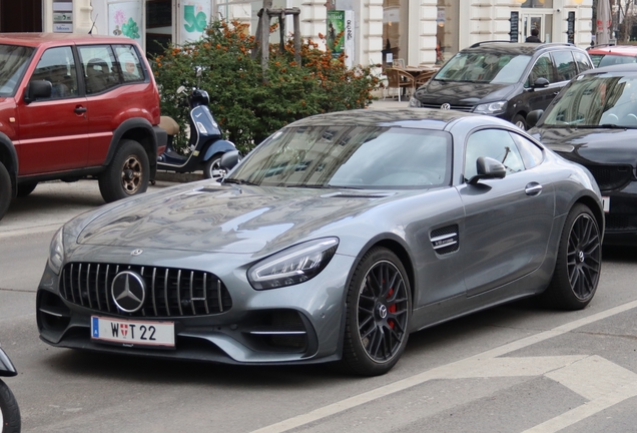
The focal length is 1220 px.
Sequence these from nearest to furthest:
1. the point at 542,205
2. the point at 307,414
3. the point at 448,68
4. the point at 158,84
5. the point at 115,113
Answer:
the point at 307,414 → the point at 542,205 → the point at 115,113 → the point at 158,84 → the point at 448,68

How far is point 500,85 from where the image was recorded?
2062 centimetres

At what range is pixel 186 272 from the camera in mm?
6090

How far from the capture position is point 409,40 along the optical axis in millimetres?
37156

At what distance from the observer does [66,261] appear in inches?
254

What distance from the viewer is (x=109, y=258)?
20.6 ft

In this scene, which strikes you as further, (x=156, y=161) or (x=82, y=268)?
(x=156, y=161)

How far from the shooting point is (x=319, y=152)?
25.1ft

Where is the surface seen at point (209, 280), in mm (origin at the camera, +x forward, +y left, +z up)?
(6059, 539, -316)

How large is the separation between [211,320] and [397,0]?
104 ft

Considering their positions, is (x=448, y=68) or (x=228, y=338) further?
(x=448, y=68)

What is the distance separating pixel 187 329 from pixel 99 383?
616mm

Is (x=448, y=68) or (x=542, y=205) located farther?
(x=448, y=68)

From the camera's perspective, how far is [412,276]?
265 inches

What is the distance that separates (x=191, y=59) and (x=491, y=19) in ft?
75.6

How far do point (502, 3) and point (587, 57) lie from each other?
17.0 metres

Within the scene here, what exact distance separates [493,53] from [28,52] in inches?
418

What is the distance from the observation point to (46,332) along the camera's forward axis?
661cm

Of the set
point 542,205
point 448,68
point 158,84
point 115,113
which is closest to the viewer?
point 542,205

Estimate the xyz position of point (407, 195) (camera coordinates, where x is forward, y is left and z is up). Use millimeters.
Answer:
(7004, -509, 118)

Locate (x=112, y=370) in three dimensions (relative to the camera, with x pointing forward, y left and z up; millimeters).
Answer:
(6617, 1116, -834)

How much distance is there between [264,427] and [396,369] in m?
1.33

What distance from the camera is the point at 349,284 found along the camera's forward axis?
6.21m
